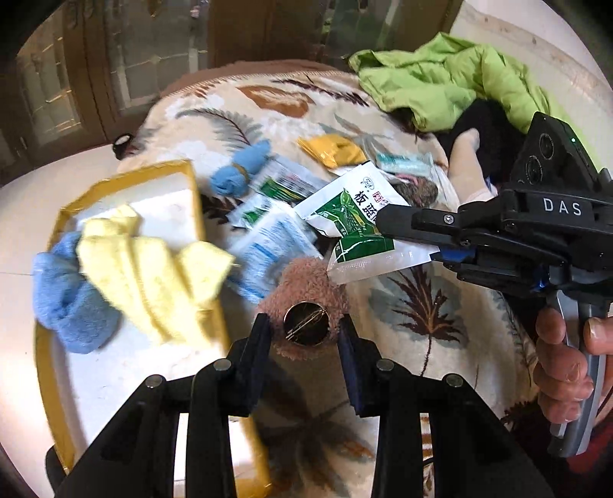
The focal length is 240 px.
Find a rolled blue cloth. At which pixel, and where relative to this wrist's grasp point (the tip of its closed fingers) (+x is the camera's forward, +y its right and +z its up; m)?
[239, 176], offset (0.096, -0.067, 0.120)

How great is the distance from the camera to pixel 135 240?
14.5 centimetres

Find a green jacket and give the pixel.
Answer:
[452, 77]

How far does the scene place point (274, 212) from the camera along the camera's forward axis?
0.211 m

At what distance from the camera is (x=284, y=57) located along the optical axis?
701mm

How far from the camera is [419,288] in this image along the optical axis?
238mm

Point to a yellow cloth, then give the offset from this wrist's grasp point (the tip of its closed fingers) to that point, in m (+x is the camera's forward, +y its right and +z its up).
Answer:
(153, 276), offset (0.006, -0.102, 0.023)

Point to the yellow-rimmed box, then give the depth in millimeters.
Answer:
[127, 180], 187 millimeters

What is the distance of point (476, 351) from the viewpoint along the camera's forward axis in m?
0.213

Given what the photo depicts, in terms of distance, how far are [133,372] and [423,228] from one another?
0.758 feet

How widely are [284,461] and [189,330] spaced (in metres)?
0.130

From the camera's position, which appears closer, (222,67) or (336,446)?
(336,446)

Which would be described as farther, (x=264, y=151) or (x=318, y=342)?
(x=264, y=151)

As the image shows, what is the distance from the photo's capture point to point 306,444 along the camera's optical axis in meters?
0.149

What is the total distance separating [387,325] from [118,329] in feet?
0.814

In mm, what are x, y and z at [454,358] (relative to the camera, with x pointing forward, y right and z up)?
(205, 165, -109)

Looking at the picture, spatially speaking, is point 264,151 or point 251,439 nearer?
point 251,439

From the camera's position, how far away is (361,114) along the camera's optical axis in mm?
401

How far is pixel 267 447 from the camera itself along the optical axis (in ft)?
0.464

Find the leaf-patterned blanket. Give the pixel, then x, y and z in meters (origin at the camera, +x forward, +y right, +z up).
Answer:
[422,326], at (0.217, 0.122, -0.070)

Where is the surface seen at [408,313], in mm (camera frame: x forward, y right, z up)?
(220, 106, -56)

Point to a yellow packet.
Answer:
[333, 151]

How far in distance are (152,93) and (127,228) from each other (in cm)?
105.2
